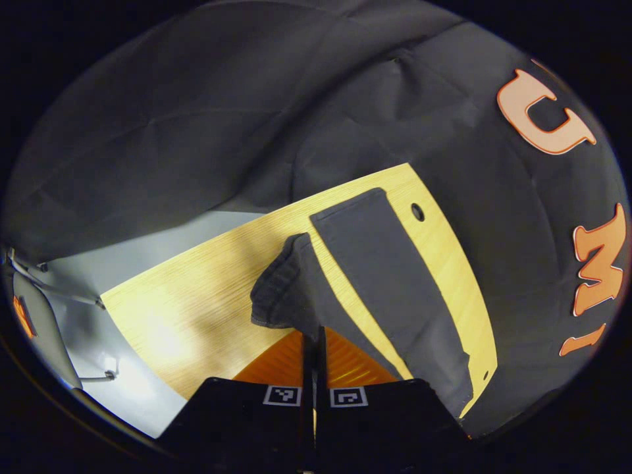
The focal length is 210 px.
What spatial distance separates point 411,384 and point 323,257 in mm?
240

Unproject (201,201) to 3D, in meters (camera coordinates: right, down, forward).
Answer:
(-0.500, -0.176, 0.810)

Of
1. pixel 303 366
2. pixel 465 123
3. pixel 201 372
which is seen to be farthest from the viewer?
pixel 465 123

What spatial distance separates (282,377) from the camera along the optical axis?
0.257 feet

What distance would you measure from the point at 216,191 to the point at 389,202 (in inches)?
28.01

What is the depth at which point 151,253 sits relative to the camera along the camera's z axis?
0.78 metres

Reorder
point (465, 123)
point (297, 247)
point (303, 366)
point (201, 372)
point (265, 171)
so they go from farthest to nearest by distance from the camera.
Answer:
point (265, 171)
point (465, 123)
point (297, 247)
point (201, 372)
point (303, 366)

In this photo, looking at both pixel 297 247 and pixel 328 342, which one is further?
pixel 297 247

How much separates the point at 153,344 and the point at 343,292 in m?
0.27

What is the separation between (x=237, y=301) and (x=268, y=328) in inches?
2.03

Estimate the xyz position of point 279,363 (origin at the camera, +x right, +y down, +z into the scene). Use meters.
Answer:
(-0.019, 0.076, 0.092)

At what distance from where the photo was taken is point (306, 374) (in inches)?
3.21

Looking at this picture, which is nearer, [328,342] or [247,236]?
[328,342]

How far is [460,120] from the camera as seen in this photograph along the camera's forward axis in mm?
391

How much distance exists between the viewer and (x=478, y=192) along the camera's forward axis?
0.45 m

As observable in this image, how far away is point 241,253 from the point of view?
0.799ft

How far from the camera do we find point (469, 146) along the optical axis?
1.352ft

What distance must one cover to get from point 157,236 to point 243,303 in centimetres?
90.5

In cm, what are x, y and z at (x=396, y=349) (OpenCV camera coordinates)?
(13.8, 21.7, 29.3)

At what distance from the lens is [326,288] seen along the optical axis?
28.0cm

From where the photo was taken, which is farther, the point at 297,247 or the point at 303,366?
the point at 297,247

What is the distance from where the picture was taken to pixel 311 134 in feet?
2.23

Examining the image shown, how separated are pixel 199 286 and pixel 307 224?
17.4 centimetres
